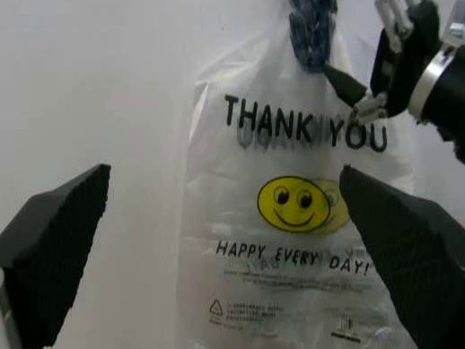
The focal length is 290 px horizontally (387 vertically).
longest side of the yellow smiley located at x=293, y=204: 10.6cm
